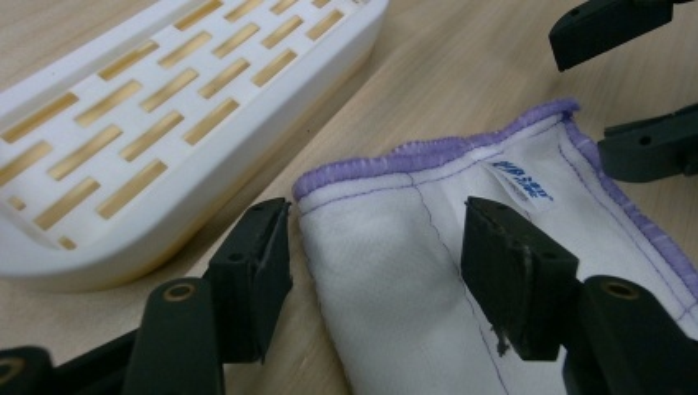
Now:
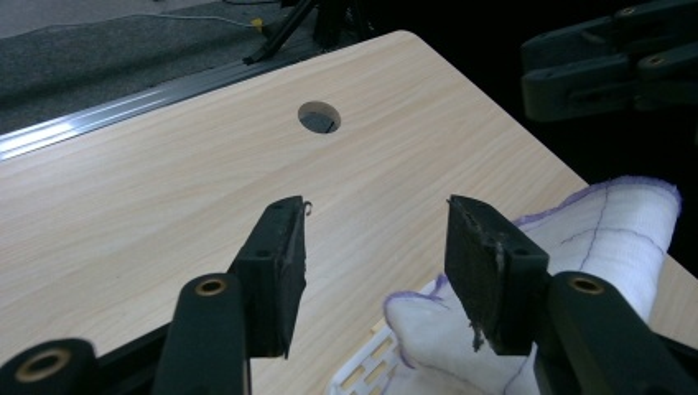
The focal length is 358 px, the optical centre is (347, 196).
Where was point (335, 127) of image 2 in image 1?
out of view
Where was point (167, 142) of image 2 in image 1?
out of view
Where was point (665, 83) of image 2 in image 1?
moved
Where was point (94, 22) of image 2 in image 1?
out of view
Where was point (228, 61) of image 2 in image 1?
out of view
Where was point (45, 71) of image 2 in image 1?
out of view
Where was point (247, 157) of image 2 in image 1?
out of view
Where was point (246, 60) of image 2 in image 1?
out of view
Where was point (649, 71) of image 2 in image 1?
moved
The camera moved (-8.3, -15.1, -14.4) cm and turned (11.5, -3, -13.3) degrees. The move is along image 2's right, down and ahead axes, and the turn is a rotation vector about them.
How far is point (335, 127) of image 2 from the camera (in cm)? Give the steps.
Same point in image 1: out of view, so can't triangulate
Depth: about 40.1 cm
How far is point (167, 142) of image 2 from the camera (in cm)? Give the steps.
Same point in image 1: out of view, so can't triangulate
Depth: about 32.8 cm
